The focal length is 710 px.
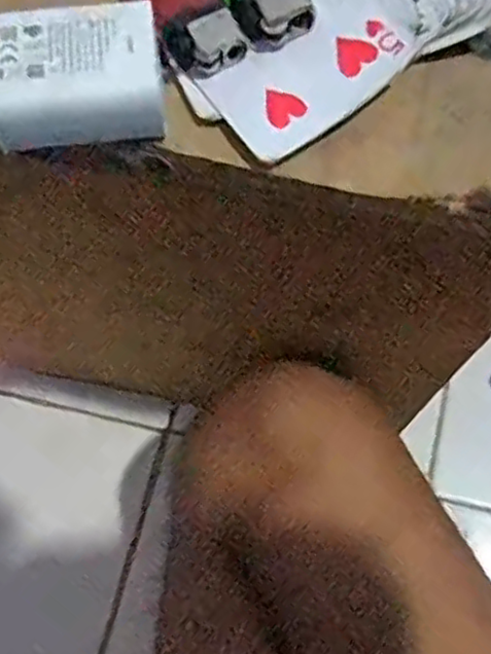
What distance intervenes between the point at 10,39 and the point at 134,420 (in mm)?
365

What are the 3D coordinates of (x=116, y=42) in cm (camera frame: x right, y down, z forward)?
(-3.8, -8.5, 21.9)

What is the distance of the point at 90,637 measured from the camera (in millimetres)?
518

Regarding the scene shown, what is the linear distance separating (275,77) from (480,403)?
0.386 m

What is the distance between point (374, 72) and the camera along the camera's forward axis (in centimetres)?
22.9

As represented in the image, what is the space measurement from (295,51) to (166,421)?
1.178 feet

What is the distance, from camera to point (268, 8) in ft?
0.754

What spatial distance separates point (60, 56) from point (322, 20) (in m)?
0.085

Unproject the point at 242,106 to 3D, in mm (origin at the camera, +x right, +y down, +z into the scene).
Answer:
(-1, -71, 233)

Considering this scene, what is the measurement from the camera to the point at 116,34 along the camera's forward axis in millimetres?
220

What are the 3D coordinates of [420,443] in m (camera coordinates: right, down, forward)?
(0.135, 0.091, 0.536)

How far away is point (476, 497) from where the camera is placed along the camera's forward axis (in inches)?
20.57

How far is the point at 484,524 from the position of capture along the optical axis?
0.517 m

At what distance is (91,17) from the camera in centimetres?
22.3

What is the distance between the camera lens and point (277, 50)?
0.780ft

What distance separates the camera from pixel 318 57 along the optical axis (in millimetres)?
235

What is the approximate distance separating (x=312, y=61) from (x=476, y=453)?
0.386 m
